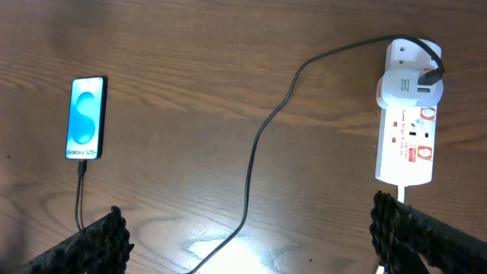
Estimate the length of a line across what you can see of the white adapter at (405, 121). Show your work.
Actual size ≈ 19.7 cm
Edge pixels: (398, 185), (415, 44)
Apparent size = √((415 - 398)² + (185 - 44)²) = 142 px
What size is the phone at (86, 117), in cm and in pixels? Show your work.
Actual size ≈ 15.6 cm
Edge pixels: (83, 159), (89, 77)
Apparent size = √((89 - 83)² + (159 - 77)²) = 82 px
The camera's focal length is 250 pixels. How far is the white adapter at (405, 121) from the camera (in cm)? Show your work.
Depth = focal length × actual size / apparent size = 250 × 19.7 / 142 = 34.7 cm
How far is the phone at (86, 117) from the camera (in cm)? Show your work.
Depth = focal length × actual size / apparent size = 250 × 15.6 / 82 = 47.6 cm
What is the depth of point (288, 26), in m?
0.411
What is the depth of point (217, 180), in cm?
40.5
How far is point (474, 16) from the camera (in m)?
0.355
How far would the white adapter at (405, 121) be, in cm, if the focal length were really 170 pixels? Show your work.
Depth = focal length × actual size / apparent size = 170 × 19.7 / 142 = 23.6 cm
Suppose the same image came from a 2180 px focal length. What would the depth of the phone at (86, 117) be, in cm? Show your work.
Depth = focal length × actual size / apparent size = 2180 × 15.6 / 82 = 414.7 cm
